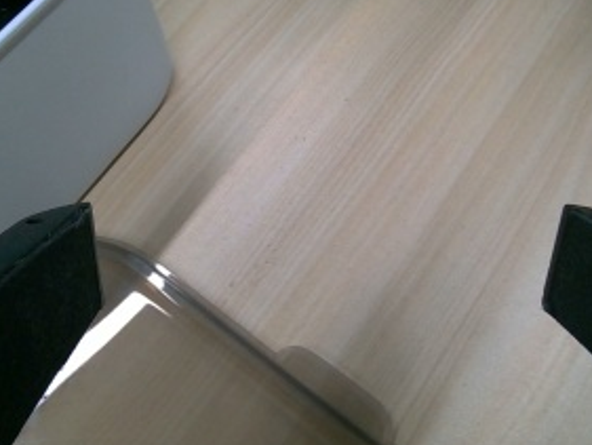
Query: which one is more distant the white compartment box at pixel x=3, y=125 or the spot at pixel x=140, y=159
Result: the spot at pixel x=140, y=159
Query: If I'm looking through this camera, how far away is the spot at pixel x=100, y=252?
Result: 177 millimetres
Query: Camera-to-spot at pixel x=15, y=30 range?
Result: 118 millimetres
